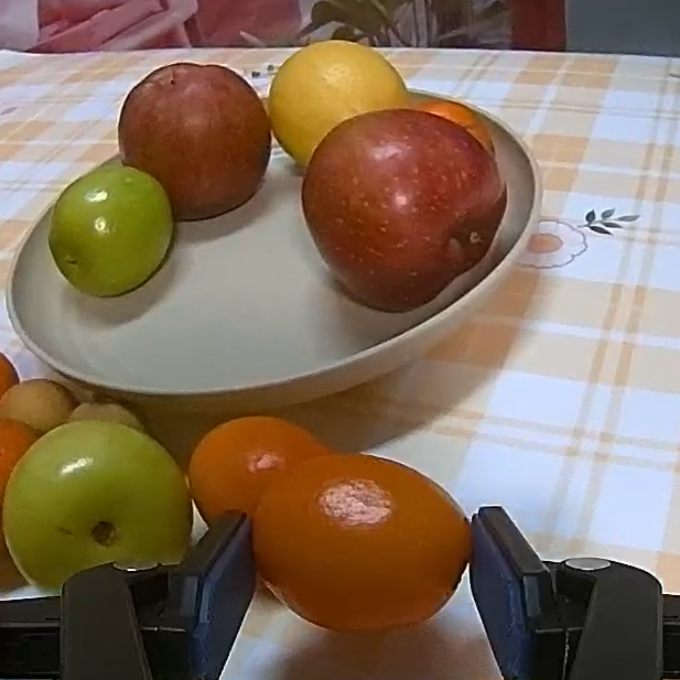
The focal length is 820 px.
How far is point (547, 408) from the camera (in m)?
0.230
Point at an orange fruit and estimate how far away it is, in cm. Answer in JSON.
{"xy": [359, 541], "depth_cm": 12.9}
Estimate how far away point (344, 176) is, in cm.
24.0
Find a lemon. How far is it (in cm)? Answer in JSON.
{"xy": [323, 84], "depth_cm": 31.0}
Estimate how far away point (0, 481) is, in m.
0.200
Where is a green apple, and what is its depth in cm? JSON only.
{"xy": [97, 492], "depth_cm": 17.9}
